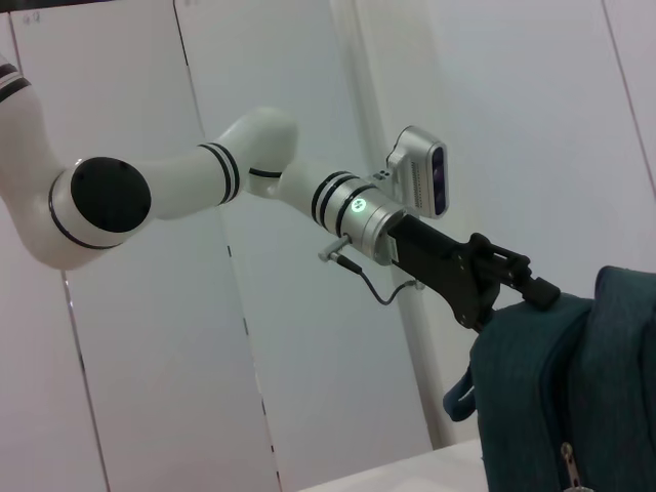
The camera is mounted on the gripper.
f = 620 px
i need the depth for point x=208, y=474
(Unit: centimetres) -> 140.2 centimetres.
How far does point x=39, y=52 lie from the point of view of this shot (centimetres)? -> 142.7 centimetres.
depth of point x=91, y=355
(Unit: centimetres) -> 141.1 centimetres.
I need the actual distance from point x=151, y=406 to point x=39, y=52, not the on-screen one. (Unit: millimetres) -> 843 millimetres.
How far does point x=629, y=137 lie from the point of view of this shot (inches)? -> 27.0 inches.
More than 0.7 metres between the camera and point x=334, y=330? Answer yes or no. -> Yes.
